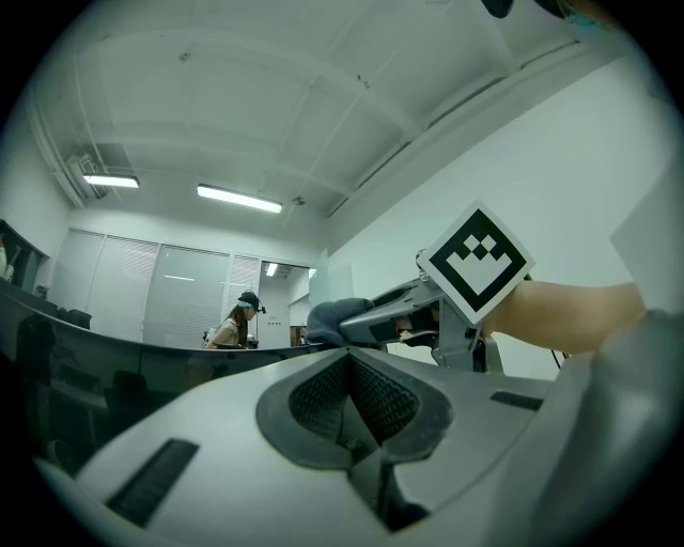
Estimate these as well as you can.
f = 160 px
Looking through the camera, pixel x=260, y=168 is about 2.209 meters away.
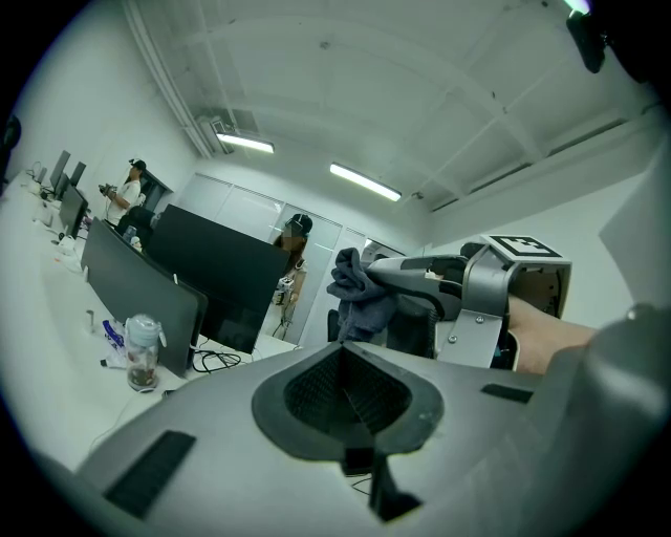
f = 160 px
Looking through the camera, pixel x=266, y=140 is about 2.790 meters away.
